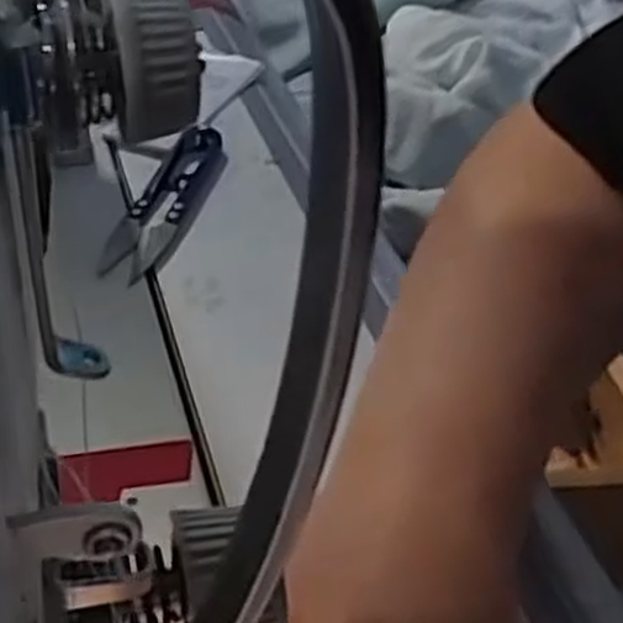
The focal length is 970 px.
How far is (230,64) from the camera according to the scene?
53.6 centimetres

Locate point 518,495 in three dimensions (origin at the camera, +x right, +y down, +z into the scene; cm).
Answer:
(5.4, 4.8, 27.6)

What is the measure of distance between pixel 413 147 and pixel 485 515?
0.588 meters

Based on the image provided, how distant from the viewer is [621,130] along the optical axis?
0.349m

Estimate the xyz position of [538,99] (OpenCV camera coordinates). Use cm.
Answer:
(8.6, -8.3, 38.5)

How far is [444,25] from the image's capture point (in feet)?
2.934

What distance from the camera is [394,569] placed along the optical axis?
9.60 inches

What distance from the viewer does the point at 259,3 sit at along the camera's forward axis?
101.0 cm

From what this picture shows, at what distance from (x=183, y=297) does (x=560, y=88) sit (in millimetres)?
168

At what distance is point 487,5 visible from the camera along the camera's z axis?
982mm

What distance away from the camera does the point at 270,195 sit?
0.457 m

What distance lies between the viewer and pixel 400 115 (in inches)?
32.51

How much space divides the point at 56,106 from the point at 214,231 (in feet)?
1.091

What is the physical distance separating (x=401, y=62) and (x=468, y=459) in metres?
0.649

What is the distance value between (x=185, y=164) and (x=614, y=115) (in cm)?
19.8

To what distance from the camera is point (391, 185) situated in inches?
31.56

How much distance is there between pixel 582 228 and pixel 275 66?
65.5 centimetres

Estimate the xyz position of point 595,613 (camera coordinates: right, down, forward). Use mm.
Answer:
(81, 87, 309)
